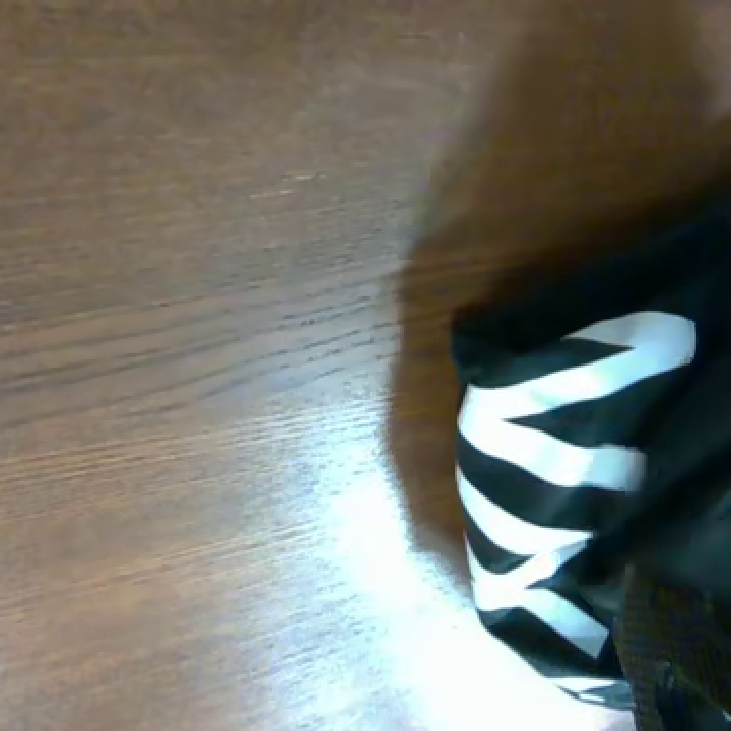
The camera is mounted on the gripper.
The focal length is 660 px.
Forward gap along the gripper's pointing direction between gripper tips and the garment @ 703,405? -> Approx. 0.105 metres.
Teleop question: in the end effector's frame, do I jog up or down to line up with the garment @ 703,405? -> Down.
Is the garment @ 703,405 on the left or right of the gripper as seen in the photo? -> Right.
